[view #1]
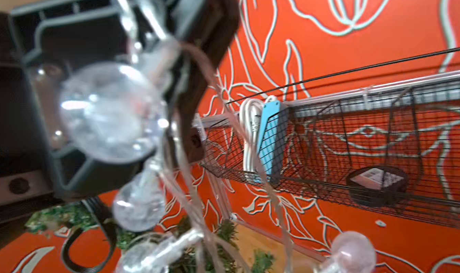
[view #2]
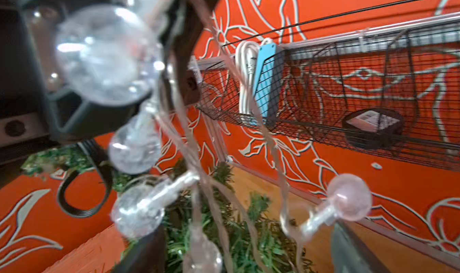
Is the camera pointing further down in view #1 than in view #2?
no

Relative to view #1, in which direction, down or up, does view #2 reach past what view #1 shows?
down

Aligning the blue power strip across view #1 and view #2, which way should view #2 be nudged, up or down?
down

